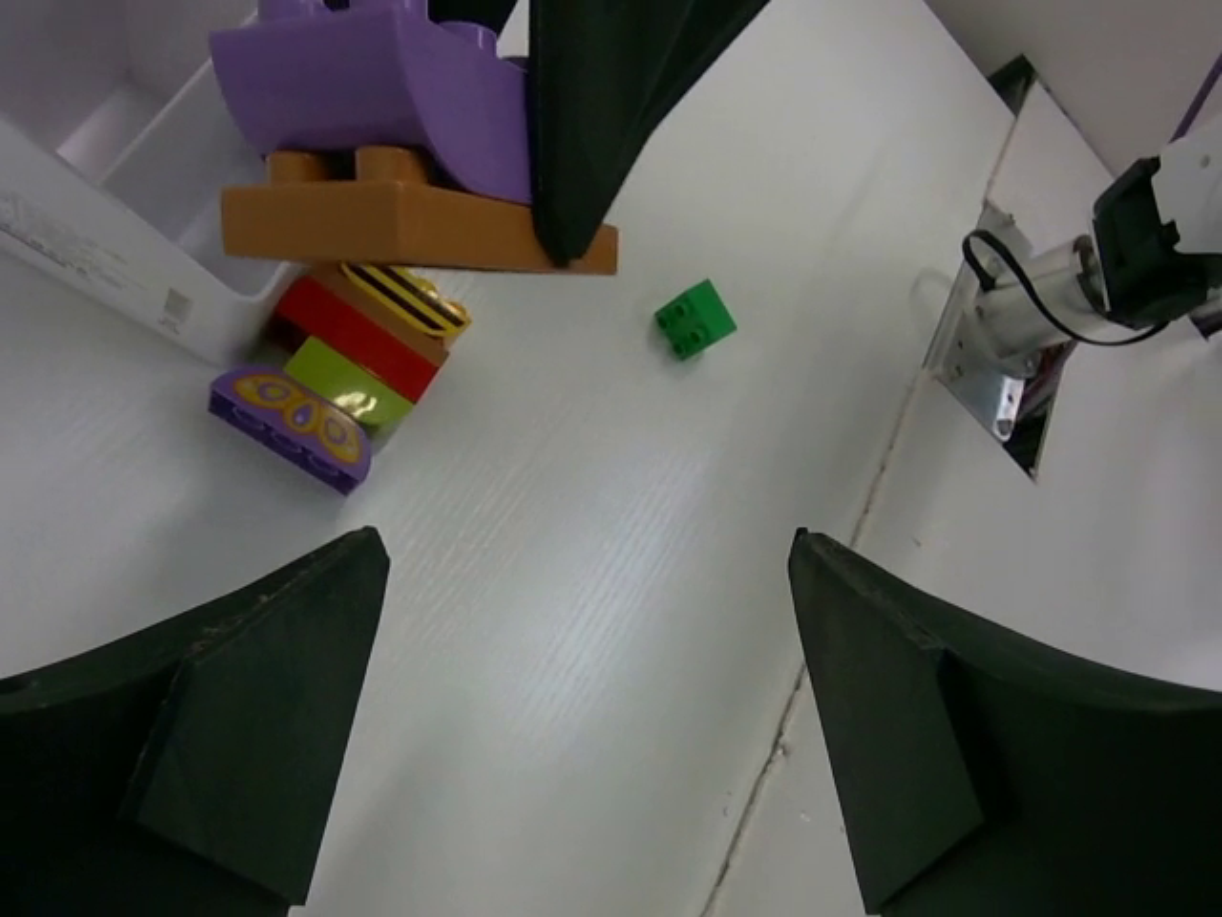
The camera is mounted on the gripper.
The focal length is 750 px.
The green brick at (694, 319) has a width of 35 millimeters.
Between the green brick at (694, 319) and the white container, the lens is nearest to the white container.
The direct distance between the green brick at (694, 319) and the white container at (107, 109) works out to 270 millimeters.
